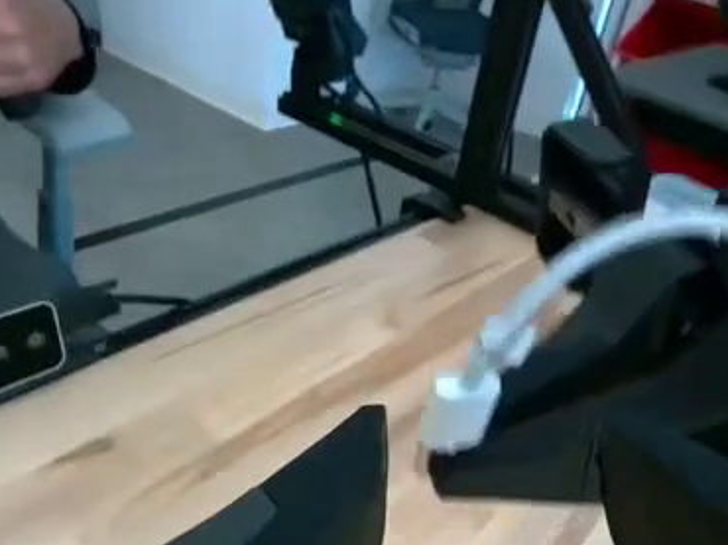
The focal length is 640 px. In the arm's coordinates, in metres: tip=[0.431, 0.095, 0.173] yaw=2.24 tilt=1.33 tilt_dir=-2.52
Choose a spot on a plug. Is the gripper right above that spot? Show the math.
Plug: at (461, 410)
Spot straight below the gripper: below the image
Offset right in the image ≈ -0.002 m
Offset up in the image ≈ 0.023 m
Image right, in the arm's axes = (cos(yaw), sin(yaw)) = (cos(2.24), sin(2.24)) = (-0.620, 0.784)
Image up, in the arm's axes = (-sin(yaw), cos(yaw)) = (-0.784, -0.620)
Move = offset right * image right + offset up * image up = -0.002 * (-0.620, 0.784) + 0.023 * (-0.784, -0.620) = (-0.017, -0.016) m
Target = tip + move = (0.431, 0.095) + (-0.017, -0.016) = (0.414, 0.079) m
Length of the move = sqrt((-0.017)^2 + (-0.016)^2) = 0.023 m
Lined up (within 0.02 m)? 0.023 >= 0.02, so no
